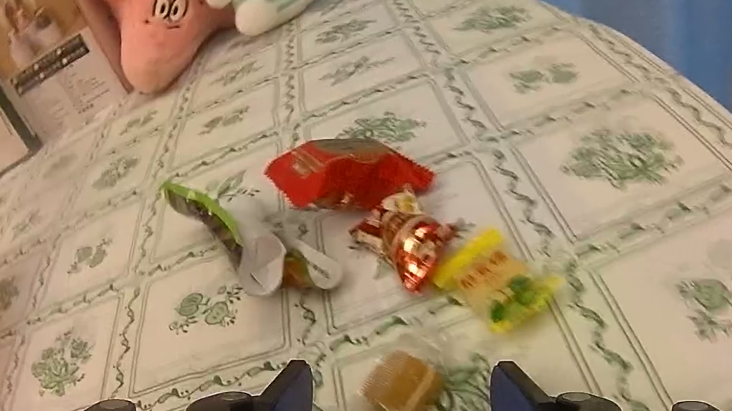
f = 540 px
Query: Flicking between left and right images of a stereo camera here, which would appear to jump more: the pink plush at 164,16 or the red sweet at 328,174?
Result: The red sweet.
Query: Using a heat-style depth colormap where near is light and far is dark, would the pink plush at 164,16 or the red sweet at 328,174 be the darker patch? Answer the red sweet at 328,174 or the pink plush at 164,16.
Result: The pink plush.
Query: Printed on a clear overhead transparency and flipped over, which side of the pink plush at 164,16 would the red sweet at 328,174 show up on, left or right?
Result: Left.
Query: From the point of view of a person staring straight into this camera, is the cardboard box at 49,38 toward their left or right?
Result: Right.
Query: Scanning the photo from the right edge inward, does the red sweet at 328,174 show up earlier than the pink plush at 164,16?
Result: Yes.
